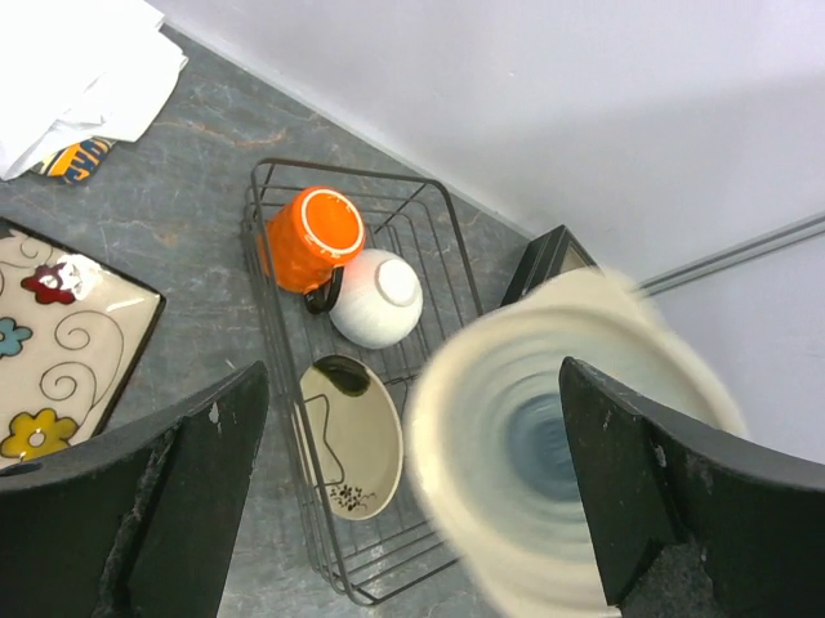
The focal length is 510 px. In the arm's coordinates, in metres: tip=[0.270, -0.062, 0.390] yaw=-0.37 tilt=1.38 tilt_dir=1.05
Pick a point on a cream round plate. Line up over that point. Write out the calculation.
Cream round plate: at (351, 408)
Spot straight below the gripper: (148, 489)
Gap right in the image ≈ 0.144 m
Gap up in the image ≈ 0.075 m
Image right, in the arm's axes = (cos(yaw), sin(yaw)) = (cos(-0.37), sin(-0.37)) = (0.932, -0.362)
Image up, in the arm's axes = (-sin(yaw), cos(yaw)) = (0.362, 0.932)
Move = gap right × image right + gap up × image up = 0.144 × (0.932, -0.362) + 0.075 × (0.362, 0.932) = (0.161, 0.018) m
Goal = tip + move = (0.270, -0.062) + (0.161, 0.018) = (0.431, -0.044) m
Length of the move = √(0.161² + 0.018²) = 0.162 m
Lined up before the move (within 0.02 m)? 0.162 ≥ 0.02, so no
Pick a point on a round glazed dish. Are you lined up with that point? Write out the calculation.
Round glazed dish: at (491, 462)
Spot straight below the gripper: (148, 489)
Gap right in the image ≈ 0.132 m
Gap up in the image ≈ 0.000 m
Image right, in the arm's axes = (cos(yaw), sin(yaw)) = (cos(-0.37), sin(-0.37)) = (0.932, -0.362)
Image up, in the arm's axes = (-sin(yaw), cos(yaw)) = (0.362, 0.932)
Move = gap right × image right + gap up × image up = 0.132 × (0.932, -0.362) + 0.000 × (0.362, 0.932) = (0.123, -0.048) m
Goal = tip + move = (0.270, -0.062) + (0.123, -0.048) = (0.393, -0.110) m
Length of the move = √(0.123² + (-0.048)²) = 0.132 m
Lined up (within 0.02 m)? 0.132 ≥ 0.02, so no
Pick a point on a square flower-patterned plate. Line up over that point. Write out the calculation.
Square flower-patterned plate: at (79, 321)
Spot straight below the gripper: (148, 489)
Gap right in the image ≈ -0.084 m
Gap up in the image ≈ 0.129 m
Image right, in the arm's axes = (cos(yaw), sin(yaw)) = (cos(-0.37), sin(-0.37)) = (0.932, -0.362)
Image up, in the arm's axes = (-sin(yaw), cos(yaw)) = (0.362, 0.932)
Move = gap right × image right + gap up × image up = -0.084 × (0.932, -0.362) + 0.129 × (0.362, 0.932) = (-0.032, 0.151) m
Goal = tip + move = (0.270, -0.062) + (-0.032, 0.151) = (0.238, 0.089) m
Length of the move = √((-0.032)² + 0.151²) = 0.154 m
Lined up before the move (within 0.02 m)? 0.154 ≥ 0.02, so no
